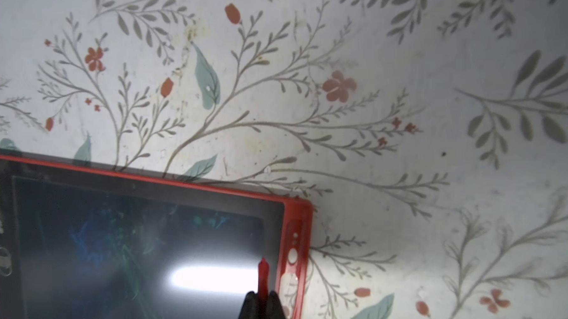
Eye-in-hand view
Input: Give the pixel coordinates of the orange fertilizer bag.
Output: not found
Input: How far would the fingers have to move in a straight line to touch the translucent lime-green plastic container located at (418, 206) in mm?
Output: not found
